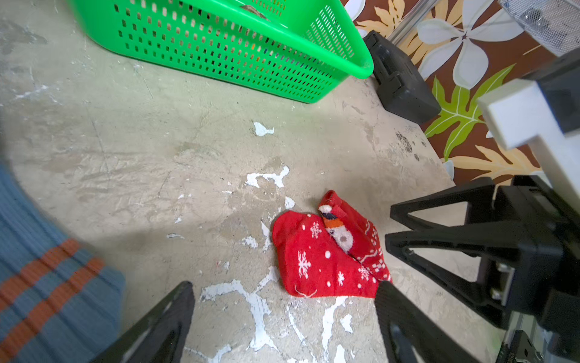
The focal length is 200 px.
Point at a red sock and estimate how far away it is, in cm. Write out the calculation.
Location: (351, 230)
Opposite edges: (346, 252), (370, 222)
Apparent size = √((370 - 346)² + (252 - 222)²) = 38 px
Actual size ≈ 4.5 cm
Distance from the camera = focal length · actual size / apparent size = 200 · 4.5 / 38 = 23.7 cm
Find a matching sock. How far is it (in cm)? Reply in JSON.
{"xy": [331, 261], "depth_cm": 21.8}
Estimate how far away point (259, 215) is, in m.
0.21
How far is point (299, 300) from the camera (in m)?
0.19
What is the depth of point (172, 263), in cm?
15.4
